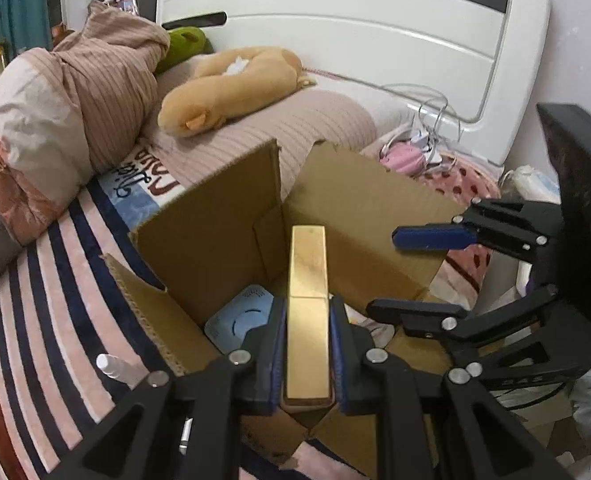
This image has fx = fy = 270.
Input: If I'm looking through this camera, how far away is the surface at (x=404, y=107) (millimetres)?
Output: 461mm.
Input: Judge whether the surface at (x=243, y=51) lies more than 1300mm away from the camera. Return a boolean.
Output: False
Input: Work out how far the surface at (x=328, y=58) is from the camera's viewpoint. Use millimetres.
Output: 560mm.
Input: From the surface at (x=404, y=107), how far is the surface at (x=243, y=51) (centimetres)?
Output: 39.3cm.
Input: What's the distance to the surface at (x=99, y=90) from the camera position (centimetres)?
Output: 35.4cm.
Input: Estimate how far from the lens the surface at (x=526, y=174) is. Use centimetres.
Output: 42.7cm.
